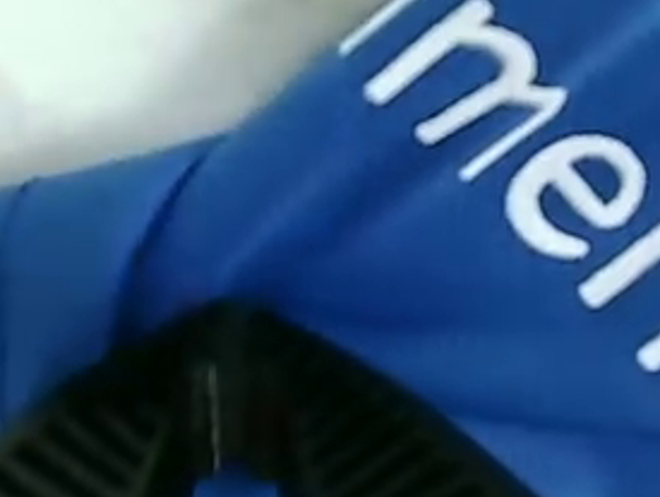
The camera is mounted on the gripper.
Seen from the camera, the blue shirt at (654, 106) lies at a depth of 10 cm.
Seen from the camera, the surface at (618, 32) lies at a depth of 10 cm.
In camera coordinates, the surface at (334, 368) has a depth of 12 cm.
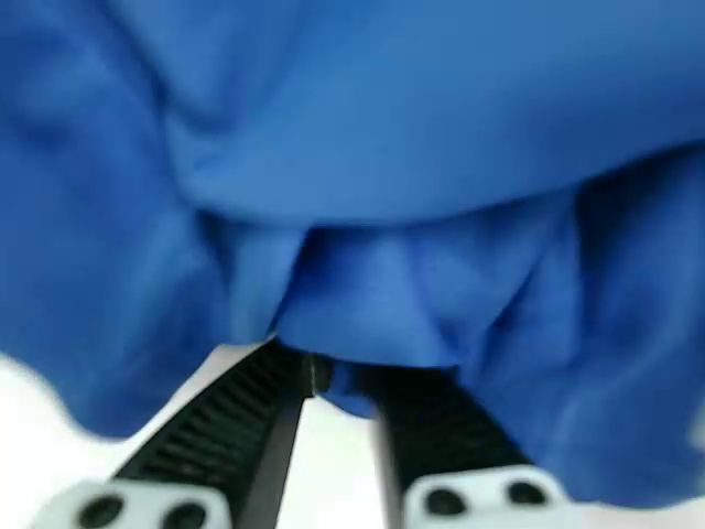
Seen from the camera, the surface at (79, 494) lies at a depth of 7 cm.
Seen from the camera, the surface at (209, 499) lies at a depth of 7 cm.
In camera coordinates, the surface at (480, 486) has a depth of 8 cm.
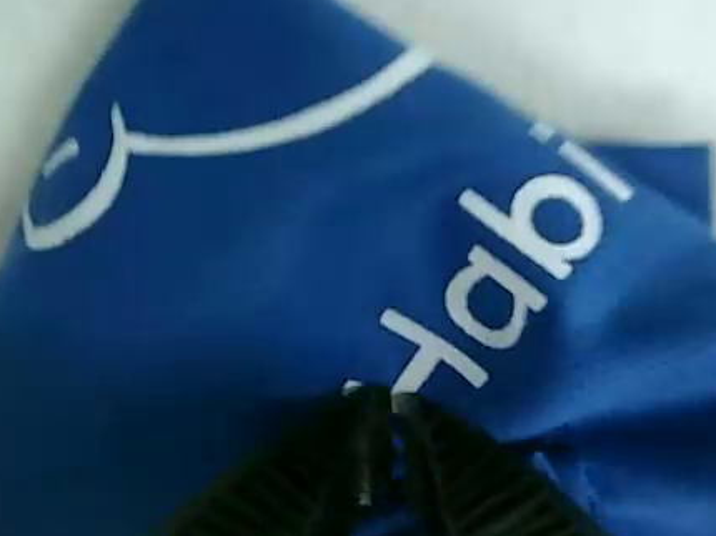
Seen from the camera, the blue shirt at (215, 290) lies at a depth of 13 cm.
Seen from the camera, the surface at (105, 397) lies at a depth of 13 cm.
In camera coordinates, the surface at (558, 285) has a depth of 12 cm.
